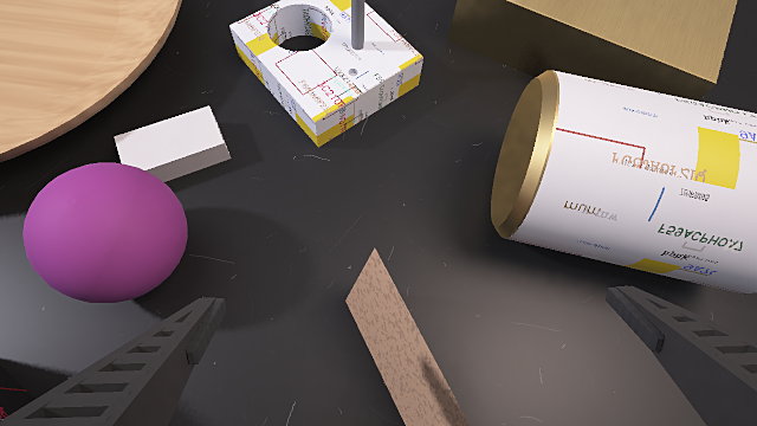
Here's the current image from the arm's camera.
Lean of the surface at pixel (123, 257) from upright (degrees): 37°
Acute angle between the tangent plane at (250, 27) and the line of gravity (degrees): 90°
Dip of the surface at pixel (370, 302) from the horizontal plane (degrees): 77°
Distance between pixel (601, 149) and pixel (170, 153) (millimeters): 188mm
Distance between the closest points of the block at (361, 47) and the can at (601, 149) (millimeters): 57mm
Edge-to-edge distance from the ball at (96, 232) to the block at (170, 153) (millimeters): 9mm
